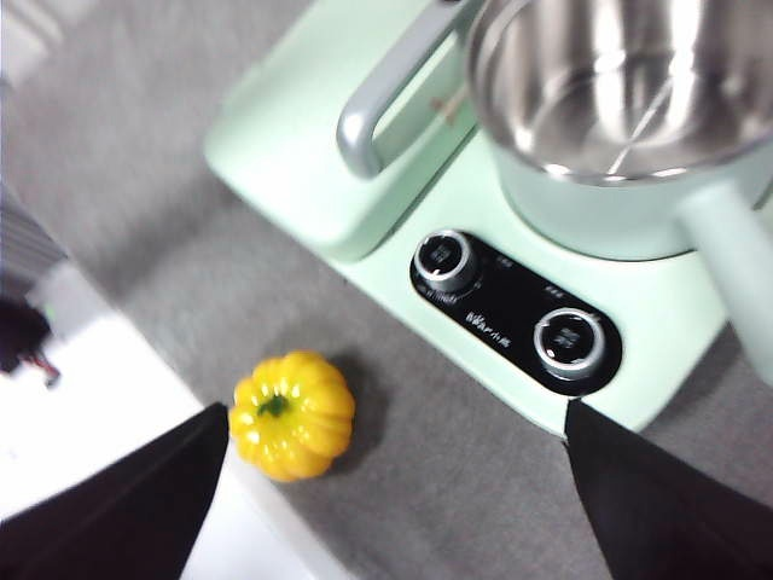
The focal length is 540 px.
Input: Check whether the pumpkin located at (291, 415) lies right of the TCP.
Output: No.
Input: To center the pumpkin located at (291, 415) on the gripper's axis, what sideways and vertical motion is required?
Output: Left by 6.5 cm / down by 12.2 cm.
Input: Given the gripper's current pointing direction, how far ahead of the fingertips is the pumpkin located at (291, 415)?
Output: 18.0 cm.
